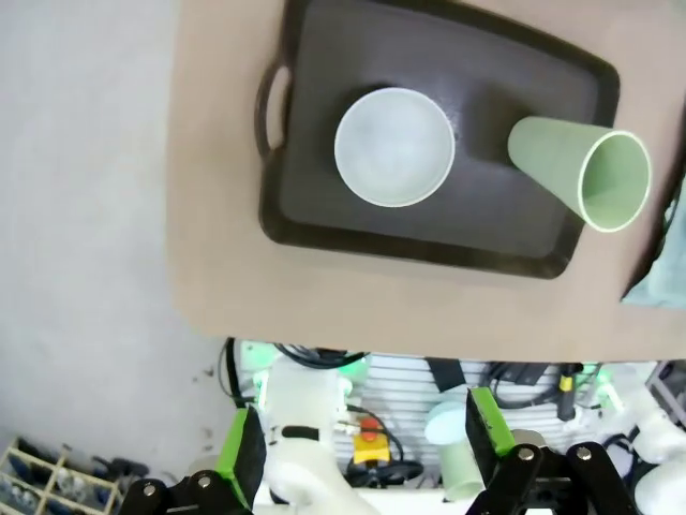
Find the distance between the bare tray at (311, 205) and the camera. Give it in millimeters. A rough figure will do. Digits only.
440
Find the distance between the surface at (552, 84) and the camera. Give it in millimeters. A rough figure will do. Digits only.
398
Find the distance between the surface at (588, 234) and the camera. Give it in millimeters. A rough figure will do. Digits only.
511
